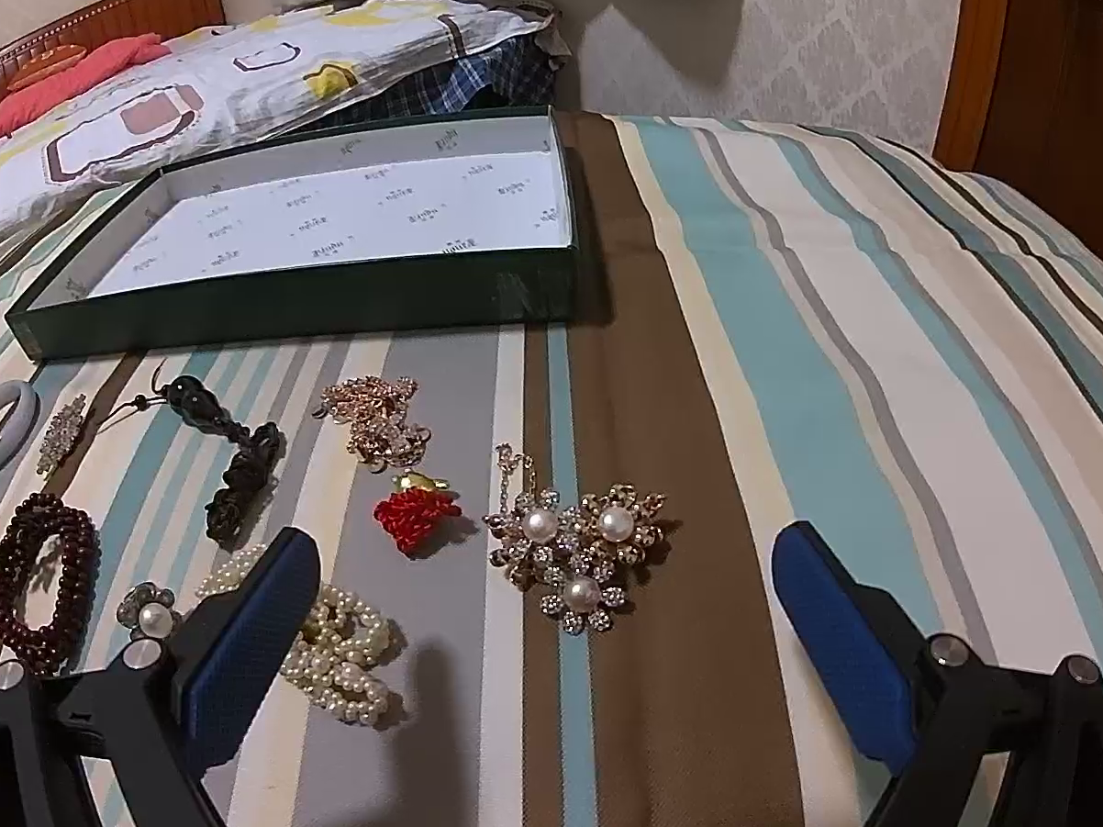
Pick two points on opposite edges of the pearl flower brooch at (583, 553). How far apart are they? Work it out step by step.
Real size ≈ 4.7 cm
Endpoints: (486, 522), (645, 573)
Apparent size = √((645 − 486)² + (573 − 522)²) = 167 px
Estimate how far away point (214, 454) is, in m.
0.186
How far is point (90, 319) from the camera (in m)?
0.218
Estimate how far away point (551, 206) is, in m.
0.316
